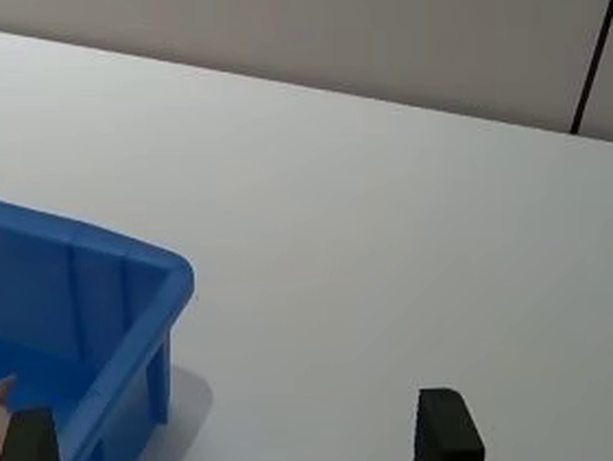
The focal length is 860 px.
### From the camera, how far is the point at x=208, y=440 in meters? Format: JSON
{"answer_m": 0.348}

### Find the depth of the point at x=465, y=158. (in meters) Format: JSON
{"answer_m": 0.529}

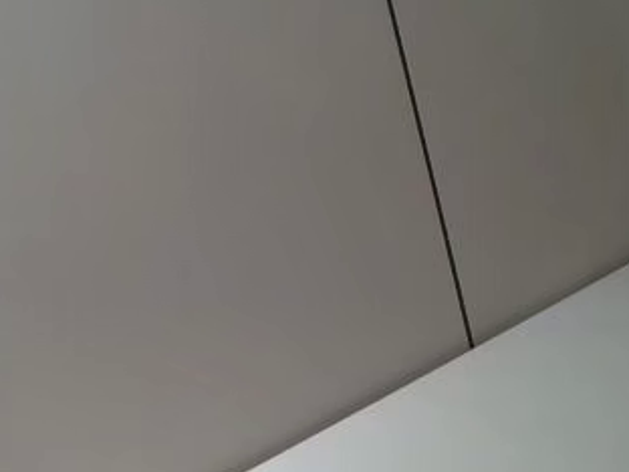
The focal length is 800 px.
### From the camera, how far is the point at x=486, y=390 in meters? Format: JSON
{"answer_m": 0.598}

### Find the depth of the point at x=505, y=111. (in meters) Format: JSON
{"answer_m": 0.657}

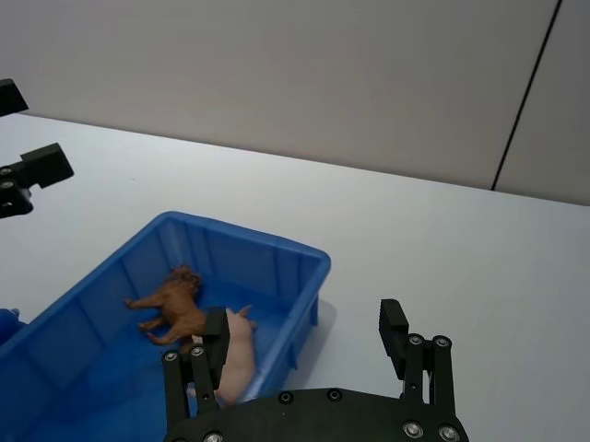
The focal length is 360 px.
### From the camera, how far is the point at x=41, y=221 in meters? Format: JSON
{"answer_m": 0.479}

### Find the depth of the point at x=515, y=366. (in meters) Format: JSON
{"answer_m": 0.297}

